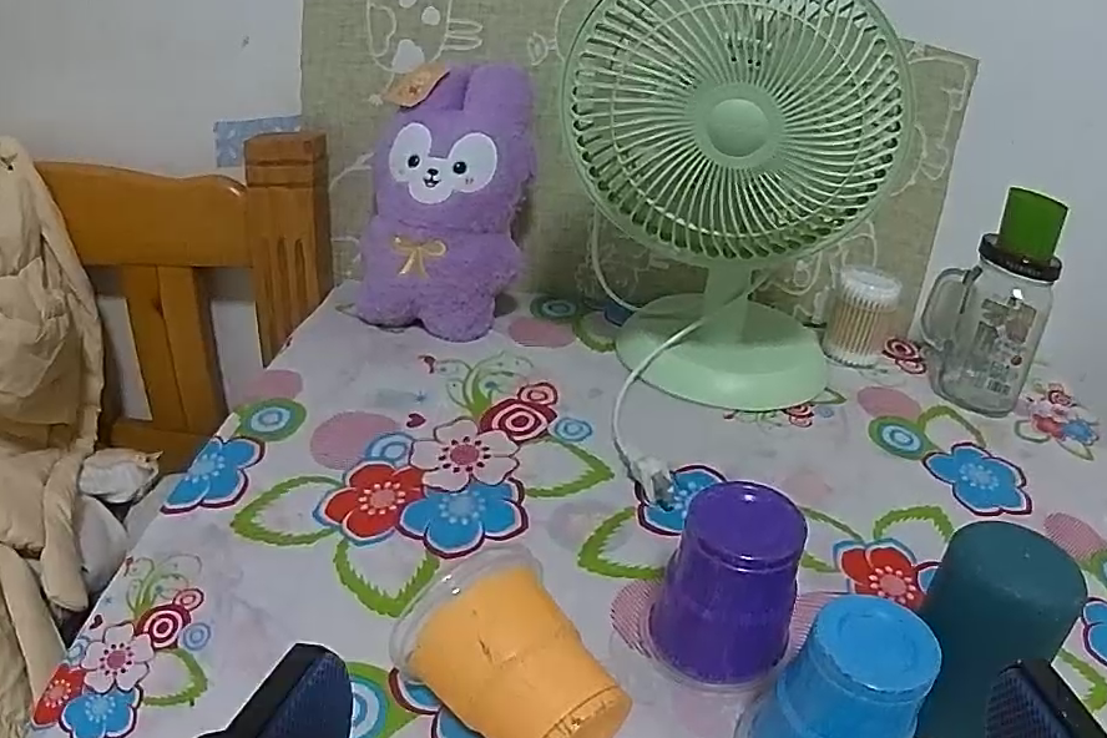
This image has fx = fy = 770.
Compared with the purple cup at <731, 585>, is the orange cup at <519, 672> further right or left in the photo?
Left.
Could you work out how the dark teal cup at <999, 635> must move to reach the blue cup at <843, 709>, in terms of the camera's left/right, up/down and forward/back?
Left by 6.6 centimetres, down by 2.2 centimetres and back by 1.2 centimetres.
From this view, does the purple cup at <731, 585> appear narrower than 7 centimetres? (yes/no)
Yes.
